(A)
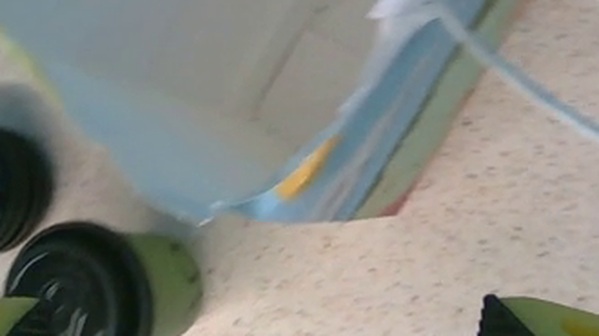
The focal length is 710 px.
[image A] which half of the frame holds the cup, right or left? Left
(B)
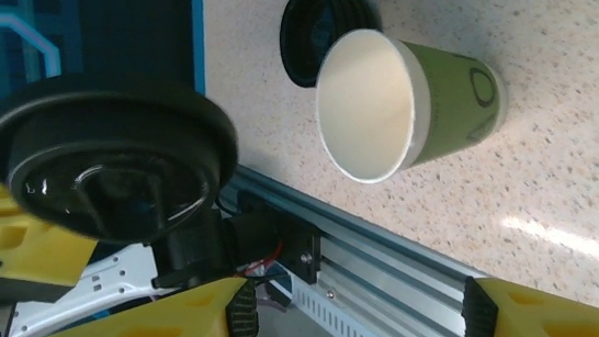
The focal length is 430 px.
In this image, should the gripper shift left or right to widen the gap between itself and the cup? Left
